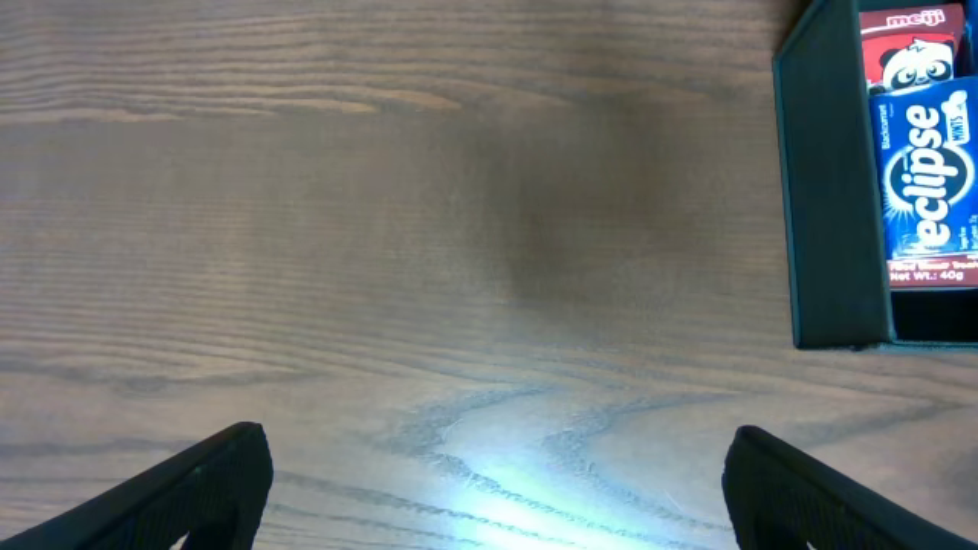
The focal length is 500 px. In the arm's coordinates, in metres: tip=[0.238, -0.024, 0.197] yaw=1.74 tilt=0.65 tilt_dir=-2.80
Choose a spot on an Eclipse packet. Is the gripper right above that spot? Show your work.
Eclipse packet: pixel (922, 116)
Where the gripper would land: (535, 394)
Gap right in the image ≈ 0.175 m
Gap up in the image ≈ 0.125 m
Image right, in the arm's axes = (cos(yaw), sin(yaw)) = (cos(1.74), sin(1.74)) = (-0.168, 0.986)
Image up, in the arm's axes = (-sin(yaw), cos(yaw)) = (-0.986, -0.168)
Move = gap right * image right + gap up * image up = 0.175 * (-0.168, 0.986) + 0.125 * (-0.986, -0.168) = (-0.153, 0.152) m
Goal = tip + move = (0.238, -0.024) + (-0.153, 0.152) = (0.085, 0.128) m
Distance to move = sqrt((-0.153)^2 + 0.152^2) = 0.216 m
Lined up (within 0.02 m)? 0.216 >= 0.02, so no
